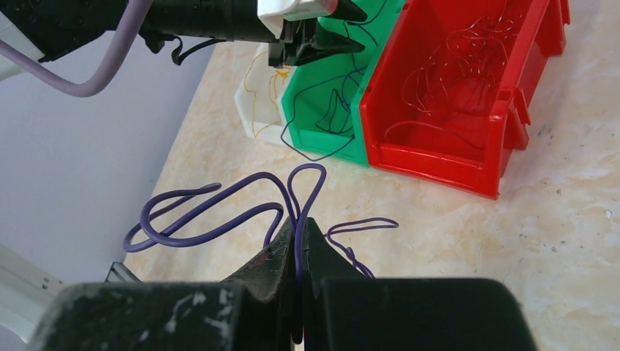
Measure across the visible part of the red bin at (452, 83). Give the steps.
Actual size: about 12.7 cm
Edge pixels: (384, 50), (528, 105)
Size in pixels = sqrt((528 - 384)^2 + (105 - 50)^2) = 154 px
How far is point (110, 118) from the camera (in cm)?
72.3
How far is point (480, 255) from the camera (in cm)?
25.0
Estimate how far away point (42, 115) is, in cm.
64.1
